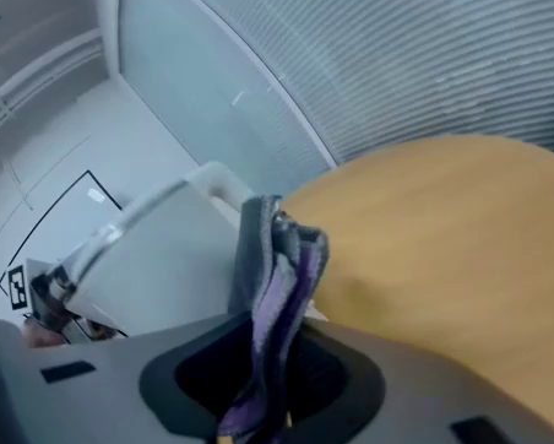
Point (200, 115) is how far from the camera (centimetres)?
around 98.5 cm
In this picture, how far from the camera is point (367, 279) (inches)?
around 10.3 in
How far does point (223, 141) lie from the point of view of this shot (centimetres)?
around 106.2 cm
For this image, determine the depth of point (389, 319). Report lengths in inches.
around 7.6 in
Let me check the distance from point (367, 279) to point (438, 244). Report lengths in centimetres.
around 11.6 cm
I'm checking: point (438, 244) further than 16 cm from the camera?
yes
